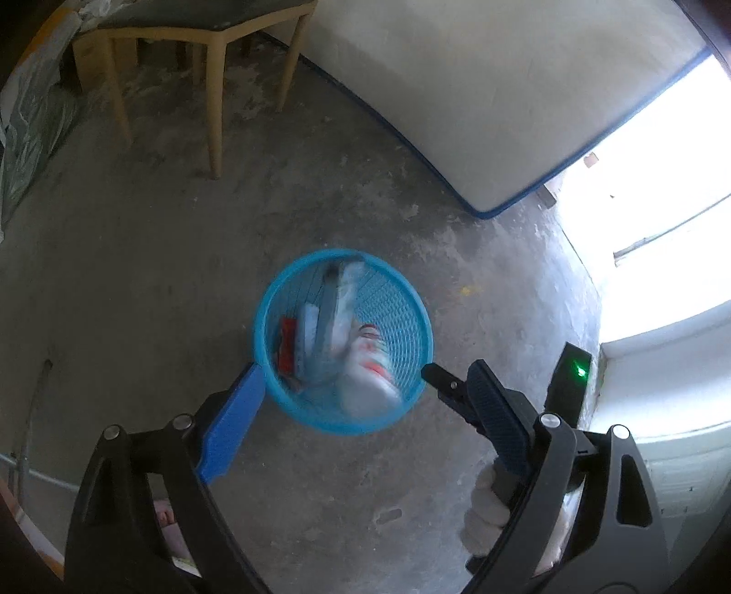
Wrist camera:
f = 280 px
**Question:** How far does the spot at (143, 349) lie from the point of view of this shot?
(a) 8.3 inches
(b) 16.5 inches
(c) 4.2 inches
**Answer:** b

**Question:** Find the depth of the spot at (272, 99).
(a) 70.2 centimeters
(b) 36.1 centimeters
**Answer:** a

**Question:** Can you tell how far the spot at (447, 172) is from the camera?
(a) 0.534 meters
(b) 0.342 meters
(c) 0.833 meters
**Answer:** c

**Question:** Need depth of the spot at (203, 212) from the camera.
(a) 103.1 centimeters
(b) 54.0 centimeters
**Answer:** b

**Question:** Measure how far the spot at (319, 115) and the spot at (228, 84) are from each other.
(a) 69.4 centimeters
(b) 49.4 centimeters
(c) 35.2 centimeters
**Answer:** c

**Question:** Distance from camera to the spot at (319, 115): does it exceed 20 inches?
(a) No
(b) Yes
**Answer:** b

